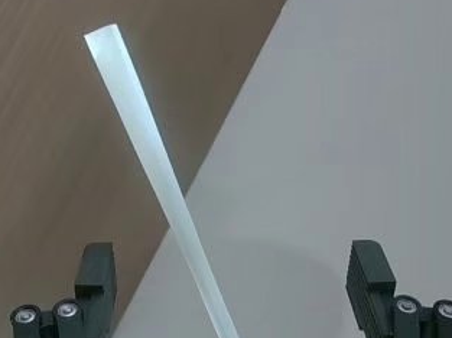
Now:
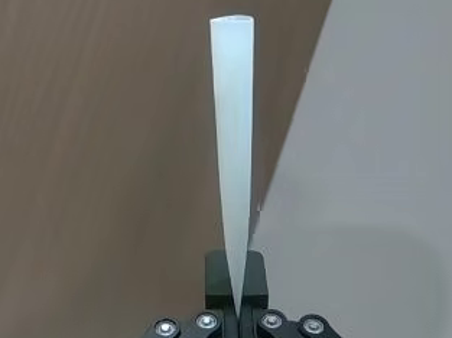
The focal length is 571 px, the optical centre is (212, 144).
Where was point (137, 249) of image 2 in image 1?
[50, 233]
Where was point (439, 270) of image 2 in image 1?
[340, 293]
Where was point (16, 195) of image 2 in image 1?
out of view
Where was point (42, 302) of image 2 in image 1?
out of view
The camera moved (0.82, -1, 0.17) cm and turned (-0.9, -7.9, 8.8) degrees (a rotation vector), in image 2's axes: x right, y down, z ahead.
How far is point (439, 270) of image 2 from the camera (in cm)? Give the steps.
Same point in image 1: (340, 293)
Lens distortion: small
Without the rotation = (340, 293) rotated by (0.9, 7.9, -8.8) degrees = (447, 262)
Disparity in x = 447 - 439 = 8 px, too small to triangulate
Depth by eye ≈ 68.3 cm
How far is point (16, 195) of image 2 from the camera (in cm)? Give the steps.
Same point in image 1: out of view, so can't triangulate
Depth by eye ≈ 44.4 cm
